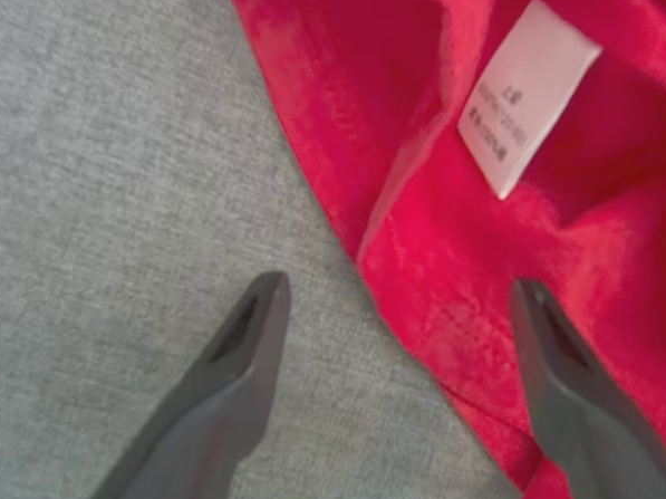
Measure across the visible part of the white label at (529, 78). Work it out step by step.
Physical size ≈ 2.8 cm
Opposite edges: (477, 162), (566, 22)
Size in pixels = √((566 − 477)² + (162 − 22)²) = 166 px
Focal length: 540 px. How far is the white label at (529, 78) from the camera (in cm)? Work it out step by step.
Distance from the camera = focal length × physical size ÷ size in pixels = 540 × 2.8 ÷ 166 = 9.1 cm
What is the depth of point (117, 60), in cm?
10.0
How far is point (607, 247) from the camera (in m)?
0.11
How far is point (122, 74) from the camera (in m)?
0.10
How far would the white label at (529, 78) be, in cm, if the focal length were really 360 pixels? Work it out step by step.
Distance from the camera = focal length × physical size ÷ size in pixels = 360 × 2.8 ÷ 166 = 6.1 cm
